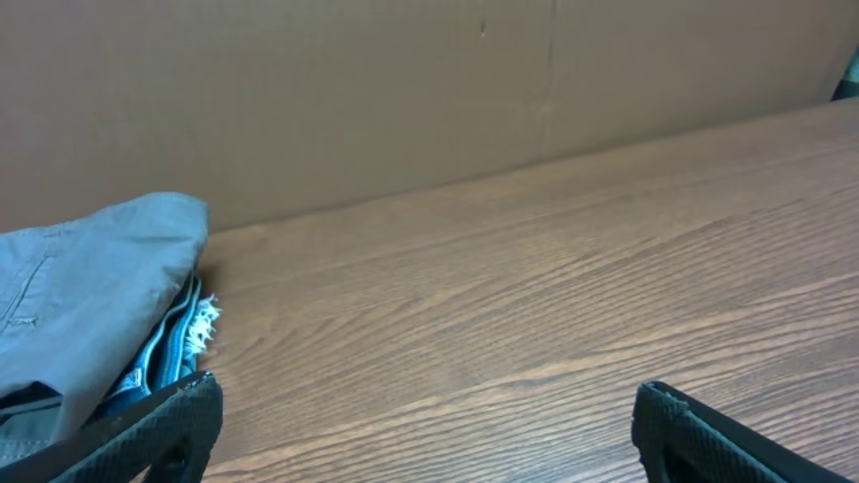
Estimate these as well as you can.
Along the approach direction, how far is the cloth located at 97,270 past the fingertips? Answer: about 24.4 centimeters
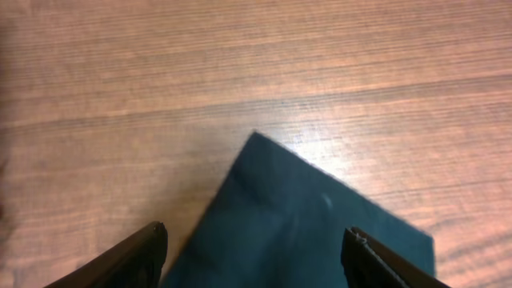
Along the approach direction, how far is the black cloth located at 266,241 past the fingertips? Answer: about 4.5 centimeters
